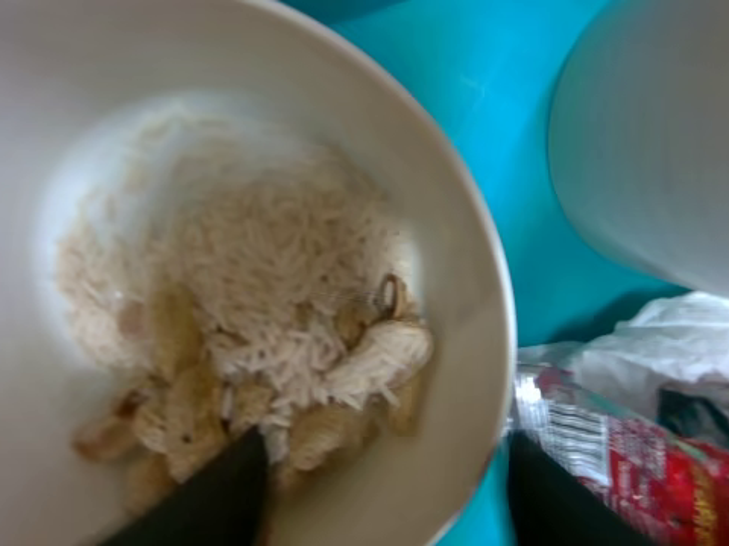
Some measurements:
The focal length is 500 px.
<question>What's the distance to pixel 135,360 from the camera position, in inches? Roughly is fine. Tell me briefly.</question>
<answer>Measured from the camera, pixel 135,360 is 5 inches away.</answer>
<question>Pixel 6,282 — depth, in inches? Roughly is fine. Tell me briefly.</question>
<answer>Seen from the camera, pixel 6,282 lies at a depth of 5 inches.</answer>
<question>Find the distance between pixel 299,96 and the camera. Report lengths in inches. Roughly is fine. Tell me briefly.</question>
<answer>From the lens, pixel 299,96 is about 4 inches away.</answer>
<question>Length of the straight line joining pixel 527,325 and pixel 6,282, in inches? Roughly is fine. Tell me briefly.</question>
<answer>distance from pixel 527,325 to pixel 6,282 is roughly 5 inches</answer>
